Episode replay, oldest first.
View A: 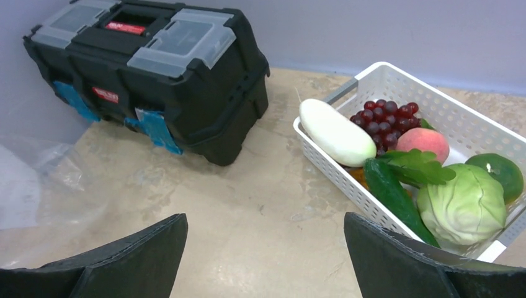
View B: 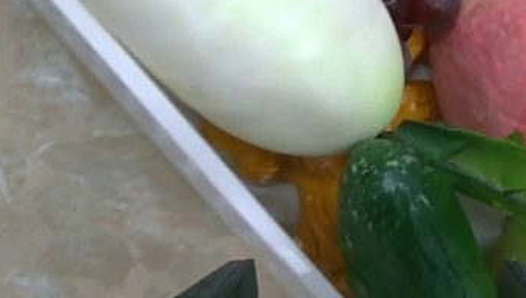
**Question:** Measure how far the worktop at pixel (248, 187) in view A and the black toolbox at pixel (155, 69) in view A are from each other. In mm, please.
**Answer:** 238mm.

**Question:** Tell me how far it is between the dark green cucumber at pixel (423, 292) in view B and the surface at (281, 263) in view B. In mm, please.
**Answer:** 38mm.

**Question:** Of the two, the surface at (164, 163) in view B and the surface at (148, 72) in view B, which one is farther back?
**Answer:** The surface at (164, 163) in view B.

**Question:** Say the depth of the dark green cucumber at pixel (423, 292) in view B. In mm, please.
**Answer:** 171mm.

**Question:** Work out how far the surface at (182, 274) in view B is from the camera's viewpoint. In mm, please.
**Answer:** 250mm.

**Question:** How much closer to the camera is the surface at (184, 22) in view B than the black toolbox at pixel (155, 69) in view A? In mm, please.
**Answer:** 200mm.

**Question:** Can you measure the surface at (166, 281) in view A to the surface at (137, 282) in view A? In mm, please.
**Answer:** 27mm.

